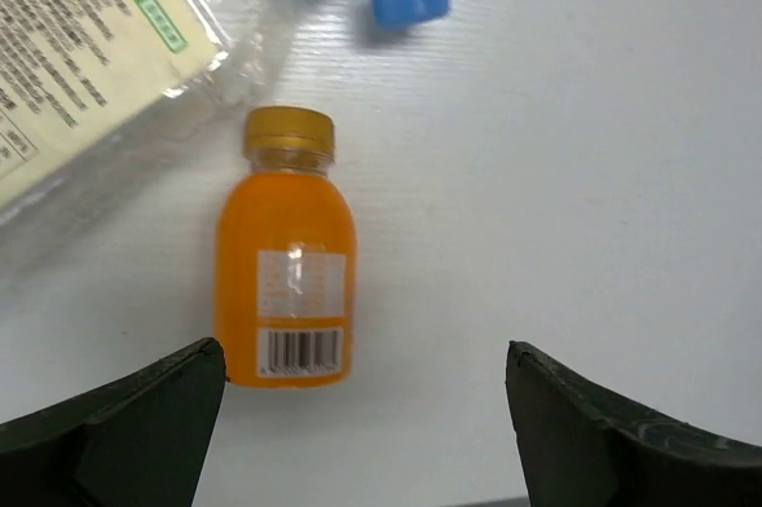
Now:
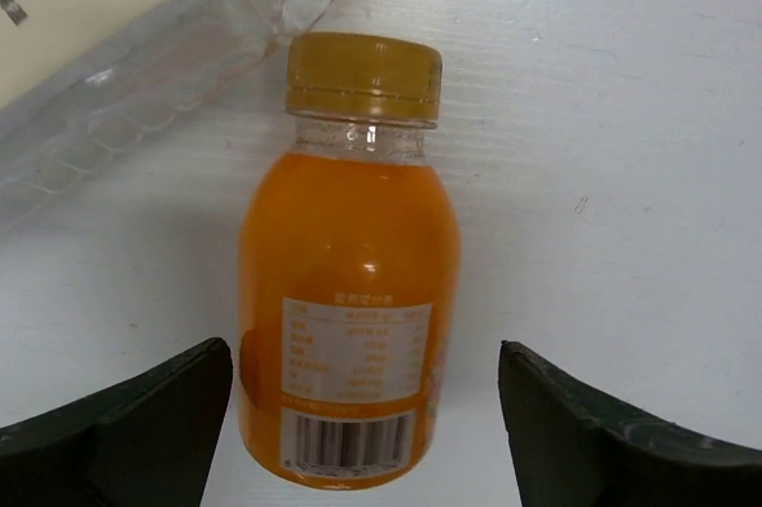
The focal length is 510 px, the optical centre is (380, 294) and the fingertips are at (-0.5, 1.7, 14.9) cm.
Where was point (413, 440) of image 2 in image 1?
[342, 352]
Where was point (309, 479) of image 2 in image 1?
[278, 379]
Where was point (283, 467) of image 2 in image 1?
[259, 375]
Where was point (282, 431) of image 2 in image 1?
[258, 346]
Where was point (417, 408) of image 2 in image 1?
[343, 327]
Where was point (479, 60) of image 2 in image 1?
[347, 125]
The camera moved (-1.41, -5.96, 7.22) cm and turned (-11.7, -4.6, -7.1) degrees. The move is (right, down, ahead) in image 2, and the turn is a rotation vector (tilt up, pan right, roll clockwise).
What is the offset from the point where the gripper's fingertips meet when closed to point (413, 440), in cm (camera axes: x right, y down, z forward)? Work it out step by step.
Same point in image 1: (342, 352)
Lens distortion: small
With the camera's turn undone = (342, 352) rotated by (11.7, 4.6, 7.1) degrees = (383, 245)
Disparity in y = 245 - 440 = -195 px
Pixels from centre = 245 - 294 = -49 px
Depth = (focal length * move down - pixels from centre * move ahead) / disparity = (510 * (-5.96) - (-49) * 7.22) / (-195) = (-3039.6 - (-353.78)) / (-195) = -2685.82 / (-195) = 13.8 cm
Right of the camera = (x - centre x) * depth / focal length = (413 - 380) * 13.8 / 510 = 0.9 cm
Down from the camera = (y - centre y) * depth / focal length = (440 - 294) * 13.8 / 510 = 4.0 cm
From the fingertips = (right, down, depth) - fingertips = (0.9, 4.0, 13.8) - (-0.5, 1.7, 14.9) = (1.4, 2.3, -1.1) cm
Would the fingertips close on that exact spot? yes
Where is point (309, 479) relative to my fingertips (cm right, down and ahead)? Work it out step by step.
Same point in image 1: (278, 379)
Lens distortion: small
With the camera's turn undone = (278, 379) rotated by (11.7, 4.6, 7.1) degrees = (318, 263)
Disparity in y = 263 - 479 = -216 px
Pixels from centre = 263 - 294 = -31 px
Depth = (focal length * move down - pixels from centre * move ahead) / disparity = (510 * (-5.96) - (-31) * 7.22) / (-216) = (-3039.6 - (-223.82)) / (-216) = -2815.78 / (-216) = 13.0 cm
Right of the camera = (x - centre x) * depth / focal length = (309 - 380) * 13.0 / 510 = -1.8 cm
Down from the camera = (y - centre y) * depth / focal length = (479 - 294) * 13.0 / 510 = 4.7 cm
From the fingertips = (right, down, depth) - fingertips = (-1.8, 4.7, 13.0) - (-0.5, 1.7, 14.9) = (-1.3, 3.0, -1.9) cm
Would the fingertips close on that exact spot? maybe
